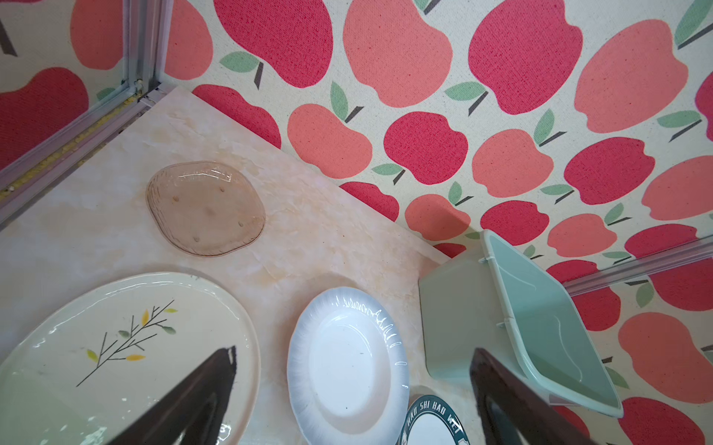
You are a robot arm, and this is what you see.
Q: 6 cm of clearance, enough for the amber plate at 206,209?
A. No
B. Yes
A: A. No
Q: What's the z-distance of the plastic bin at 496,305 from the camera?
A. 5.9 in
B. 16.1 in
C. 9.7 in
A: B. 16.1 in
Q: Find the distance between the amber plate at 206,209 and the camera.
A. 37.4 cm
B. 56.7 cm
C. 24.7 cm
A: A. 37.4 cm
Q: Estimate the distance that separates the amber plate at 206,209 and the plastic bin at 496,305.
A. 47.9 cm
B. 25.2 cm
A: A. 47.9 cm
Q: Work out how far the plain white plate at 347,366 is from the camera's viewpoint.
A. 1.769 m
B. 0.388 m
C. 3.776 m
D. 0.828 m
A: B. 0.388 m
